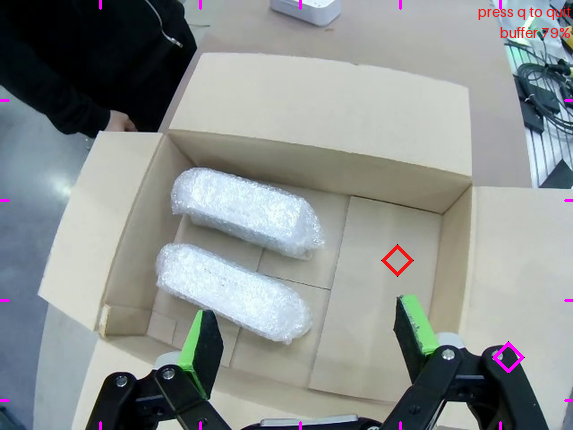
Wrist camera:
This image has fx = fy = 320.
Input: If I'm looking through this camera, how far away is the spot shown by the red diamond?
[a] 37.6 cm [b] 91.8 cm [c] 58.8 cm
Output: a
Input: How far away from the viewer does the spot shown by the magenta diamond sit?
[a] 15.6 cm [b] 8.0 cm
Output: b
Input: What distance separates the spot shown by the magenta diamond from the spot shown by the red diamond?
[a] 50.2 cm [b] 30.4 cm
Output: b
